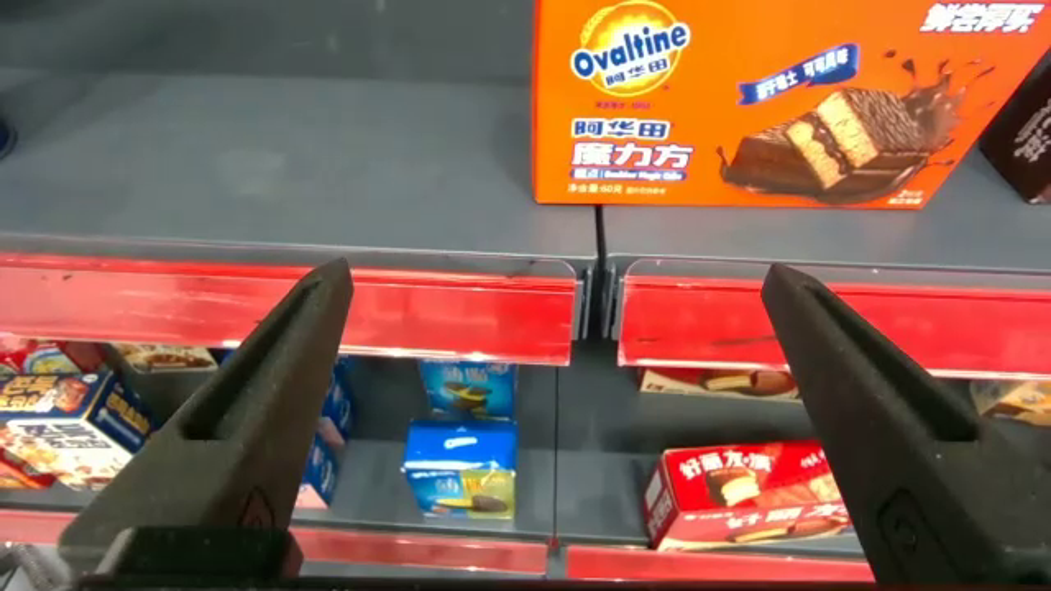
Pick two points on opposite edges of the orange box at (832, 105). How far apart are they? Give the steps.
True size ≈ 18.0 cm
Opposite edges: (532, 105), (1005, 105)
Size in the image = 1005 - 532 = 473 px
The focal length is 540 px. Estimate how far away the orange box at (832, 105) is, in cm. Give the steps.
Depth = focal length · true size / size in the image = 540 · 18.0 / 473 = 20.5 cm
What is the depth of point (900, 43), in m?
0.186
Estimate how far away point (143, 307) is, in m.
0.240
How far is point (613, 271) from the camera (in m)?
0.226
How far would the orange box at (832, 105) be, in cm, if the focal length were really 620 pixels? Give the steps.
Depth = focal length · true size / size in the image = 620 · 18.0 / 473 = 23.6 cm
